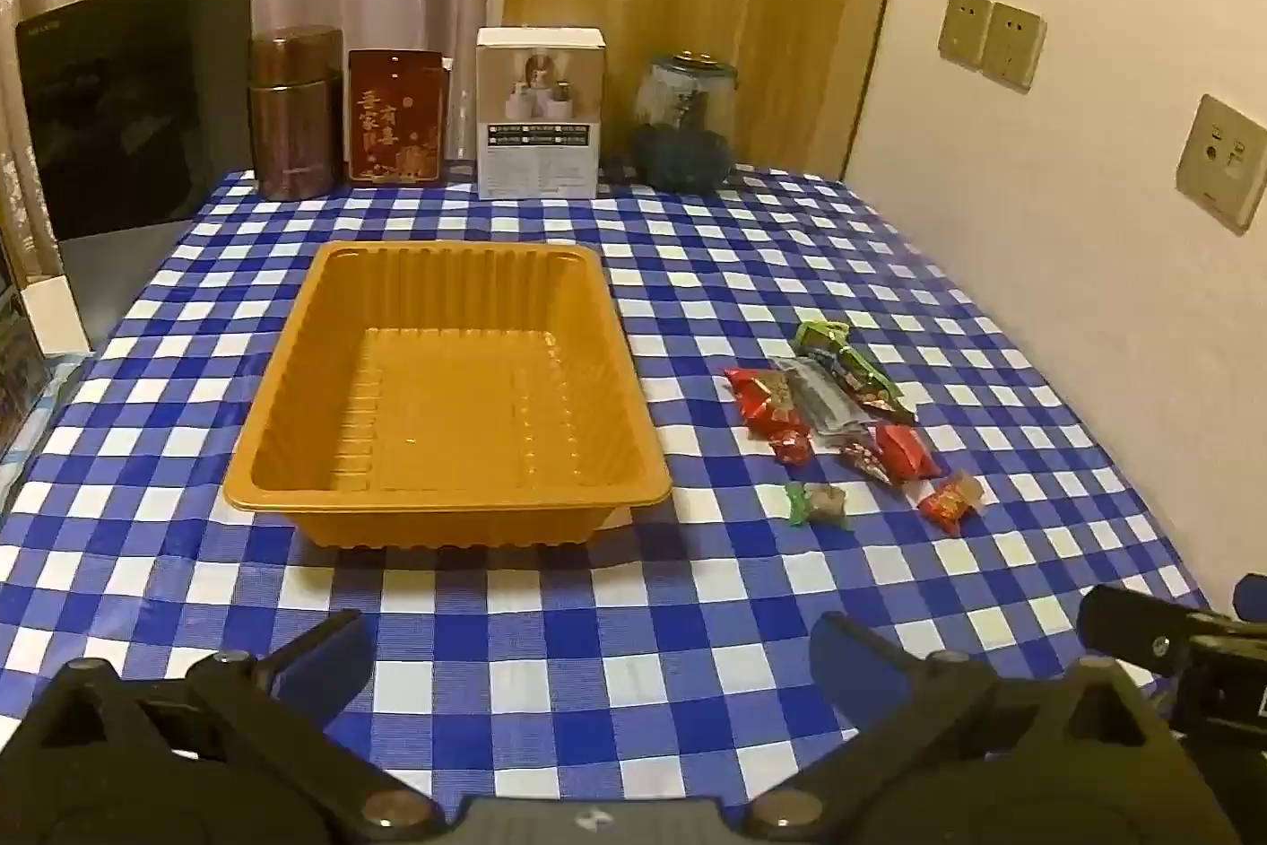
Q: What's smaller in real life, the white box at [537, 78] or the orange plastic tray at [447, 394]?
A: The white box
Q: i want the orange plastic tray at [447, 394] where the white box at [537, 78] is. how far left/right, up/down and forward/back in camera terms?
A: Right 0.043 m, up 0.350 m, forward 0.163 m
